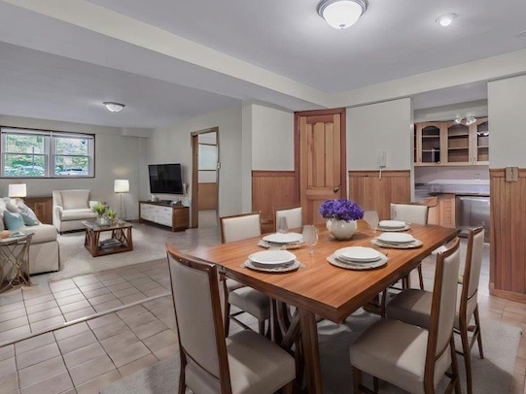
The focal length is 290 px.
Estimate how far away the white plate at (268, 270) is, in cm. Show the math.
Endpoints: (243, 267), (300, 267)
Actual size ≈ 27.0 cm
Size in pixels = 300 - 243 = 57 px
Depth = focal length · actual size / size in pixels = 290 · 27.0 / 57 = 137.4 cm
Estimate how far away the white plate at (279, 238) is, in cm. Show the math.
Endpoints: (262, 238), (302, 238)
Actual size ≈ 26.5 cm
Size in pixels = 302 - 262 = 40 px
Depth = focal length · actual size / size in pixels = 290 · 26.5 / 40 = 192.1 cm
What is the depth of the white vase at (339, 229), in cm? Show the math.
Endpoints: (325, 225), (357, 228)
Actual size ≈ 21.2 cm
Size in pixels = √((357 - 325)² + (228 - 225)²) = 32 px
Depth = focal length · actual size / size in pixels = 290 · 21.2 / 32 = 192.1 cm
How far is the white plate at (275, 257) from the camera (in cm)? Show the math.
Endpoints: (248, 258), (296, 258)
Actual size ≈ 23.9 cm
Size in pixels = 296 - 248 = 48 px
Depth = focal length · actual size / size in pixels = 290 · 23.9 / 48 = 144.4 cm
